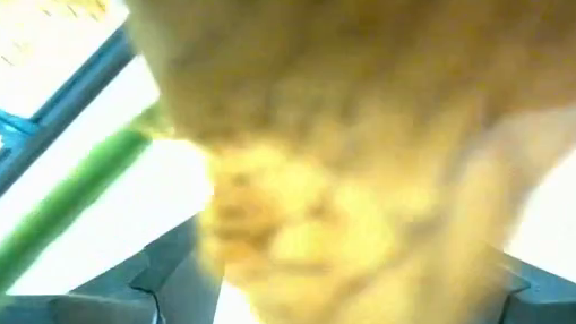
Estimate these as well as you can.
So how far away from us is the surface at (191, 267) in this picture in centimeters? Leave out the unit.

7.3

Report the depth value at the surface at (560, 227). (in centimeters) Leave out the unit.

24.7

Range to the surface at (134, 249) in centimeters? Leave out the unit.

26.3

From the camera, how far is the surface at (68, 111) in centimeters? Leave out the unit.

28.6

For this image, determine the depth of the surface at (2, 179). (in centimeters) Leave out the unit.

27.4

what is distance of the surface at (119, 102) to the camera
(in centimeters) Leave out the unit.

29.6

